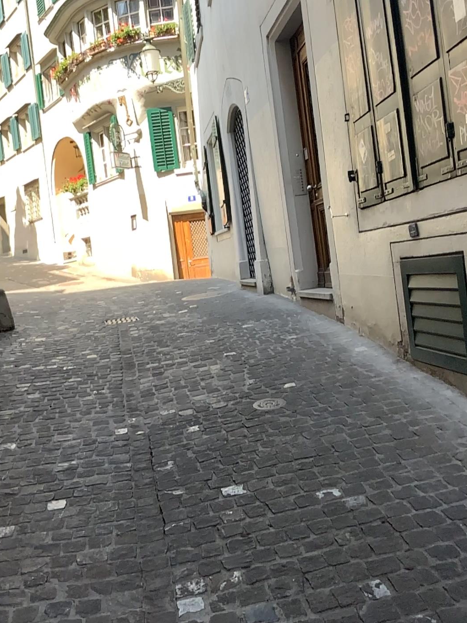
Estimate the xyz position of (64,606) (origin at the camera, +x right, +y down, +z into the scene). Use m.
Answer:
(-0.55, 0.96, 2.33)

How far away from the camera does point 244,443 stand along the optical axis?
11.6 feet

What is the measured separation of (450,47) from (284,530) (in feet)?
7.63

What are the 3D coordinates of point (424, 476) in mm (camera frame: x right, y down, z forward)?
(769, 666, 2936)

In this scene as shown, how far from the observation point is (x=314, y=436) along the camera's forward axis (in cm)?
350

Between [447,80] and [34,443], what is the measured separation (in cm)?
283

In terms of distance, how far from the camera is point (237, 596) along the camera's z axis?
230 cm

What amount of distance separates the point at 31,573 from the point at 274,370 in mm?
2484

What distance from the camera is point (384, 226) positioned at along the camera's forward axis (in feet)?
15.0

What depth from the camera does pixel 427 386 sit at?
4.09 meters

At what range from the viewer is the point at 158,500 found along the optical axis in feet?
10.00

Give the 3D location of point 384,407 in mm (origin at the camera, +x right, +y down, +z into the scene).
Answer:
(796, 503, 3821)

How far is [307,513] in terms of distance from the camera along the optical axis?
277 cm

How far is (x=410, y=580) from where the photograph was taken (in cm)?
227

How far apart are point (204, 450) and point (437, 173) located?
1828mm

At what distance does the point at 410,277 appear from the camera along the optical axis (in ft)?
14.0
